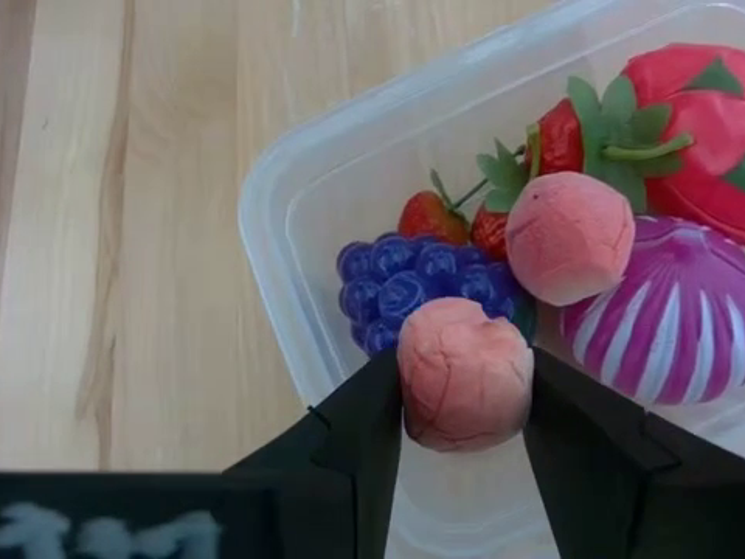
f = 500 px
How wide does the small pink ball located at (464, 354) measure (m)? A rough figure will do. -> ~0.02 m.
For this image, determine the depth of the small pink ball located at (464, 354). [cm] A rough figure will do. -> ~9 cm.
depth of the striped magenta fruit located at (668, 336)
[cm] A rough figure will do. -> ~12 cm.
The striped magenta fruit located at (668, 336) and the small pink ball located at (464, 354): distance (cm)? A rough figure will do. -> ~6 cm.
